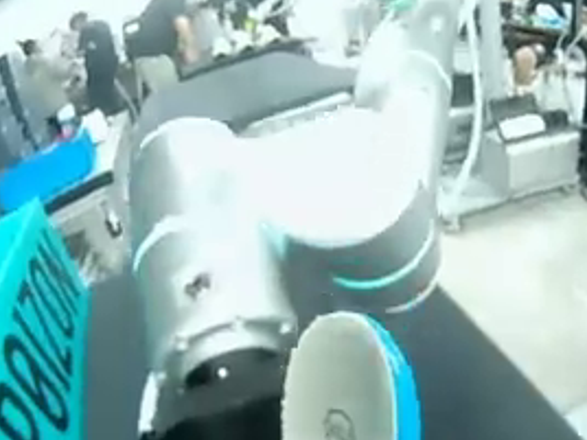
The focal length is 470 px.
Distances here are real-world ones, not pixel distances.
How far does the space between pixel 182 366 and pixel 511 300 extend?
1415 millimetres

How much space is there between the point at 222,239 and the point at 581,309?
4.709 ft

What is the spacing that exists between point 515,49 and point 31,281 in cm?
242.1

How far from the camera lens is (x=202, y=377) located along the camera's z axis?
229 millimetres

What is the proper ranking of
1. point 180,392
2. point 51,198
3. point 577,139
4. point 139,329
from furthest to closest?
point 577,139, point 51,198, point 139,329, point 180,392

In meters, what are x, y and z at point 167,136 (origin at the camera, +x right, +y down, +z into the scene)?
(-0.098, -0.068, 0.351)

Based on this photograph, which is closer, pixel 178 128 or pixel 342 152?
pixel 342 152

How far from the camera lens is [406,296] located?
36.2 cm

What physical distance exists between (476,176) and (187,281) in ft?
6.489

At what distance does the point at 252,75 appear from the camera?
1669mm

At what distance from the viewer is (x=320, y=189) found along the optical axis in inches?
12.09

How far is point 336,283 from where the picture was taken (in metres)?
0.346

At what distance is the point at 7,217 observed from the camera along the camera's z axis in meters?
0.517

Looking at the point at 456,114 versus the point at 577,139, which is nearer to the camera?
the point at 577,139

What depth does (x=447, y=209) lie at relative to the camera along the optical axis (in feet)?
6.086

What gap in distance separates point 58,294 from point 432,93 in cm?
45.3

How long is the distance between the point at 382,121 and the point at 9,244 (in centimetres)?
48.0

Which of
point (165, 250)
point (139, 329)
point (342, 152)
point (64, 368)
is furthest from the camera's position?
point (139, 329)

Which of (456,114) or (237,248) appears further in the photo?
(456,114)

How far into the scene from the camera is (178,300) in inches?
9.72

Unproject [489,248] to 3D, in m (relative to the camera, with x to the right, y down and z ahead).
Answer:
(0.750, 0.089, 1.678)

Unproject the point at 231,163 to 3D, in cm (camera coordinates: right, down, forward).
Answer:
(-4.4, -4.1, 32.5)

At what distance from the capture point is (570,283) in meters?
1.413
